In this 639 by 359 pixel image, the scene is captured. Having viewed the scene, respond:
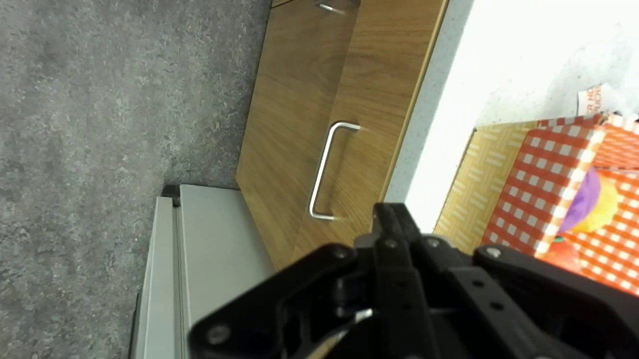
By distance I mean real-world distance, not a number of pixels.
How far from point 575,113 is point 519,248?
0.579 ft

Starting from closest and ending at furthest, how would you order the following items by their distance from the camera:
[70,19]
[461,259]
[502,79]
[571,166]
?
[461,259]
[571,166]
[502,79]
[70,19]

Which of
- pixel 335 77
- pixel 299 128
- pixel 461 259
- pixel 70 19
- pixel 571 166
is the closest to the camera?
pixel 461 259

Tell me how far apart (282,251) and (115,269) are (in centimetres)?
78.7

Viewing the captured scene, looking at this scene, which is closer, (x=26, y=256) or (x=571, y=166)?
(x=571, y=166)

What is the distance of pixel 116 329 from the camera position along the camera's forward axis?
1.191 metres

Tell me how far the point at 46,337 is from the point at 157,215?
0.645 m

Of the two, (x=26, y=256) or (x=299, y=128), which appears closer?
(x=299, y=128)

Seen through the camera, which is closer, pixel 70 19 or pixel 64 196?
pixel 70 19

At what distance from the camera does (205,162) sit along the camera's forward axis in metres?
1.103

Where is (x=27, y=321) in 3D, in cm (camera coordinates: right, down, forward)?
(-86.8, 41.9, 108.4)

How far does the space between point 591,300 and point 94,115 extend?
3.666ft

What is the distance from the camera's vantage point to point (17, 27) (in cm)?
86.2

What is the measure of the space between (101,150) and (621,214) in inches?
43.40

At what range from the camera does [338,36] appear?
0.506 metres

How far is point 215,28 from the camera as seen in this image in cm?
100.0

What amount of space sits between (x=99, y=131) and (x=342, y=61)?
800 millimetres

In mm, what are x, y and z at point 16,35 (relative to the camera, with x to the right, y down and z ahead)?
(-719, -342, 865)

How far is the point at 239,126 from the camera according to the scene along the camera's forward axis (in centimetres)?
110.6

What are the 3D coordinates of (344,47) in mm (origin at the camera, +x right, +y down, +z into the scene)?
(31, -176, 483)

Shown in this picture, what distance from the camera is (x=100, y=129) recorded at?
98.3 cm

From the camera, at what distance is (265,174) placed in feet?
2.462

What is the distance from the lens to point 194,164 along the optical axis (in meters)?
1.094
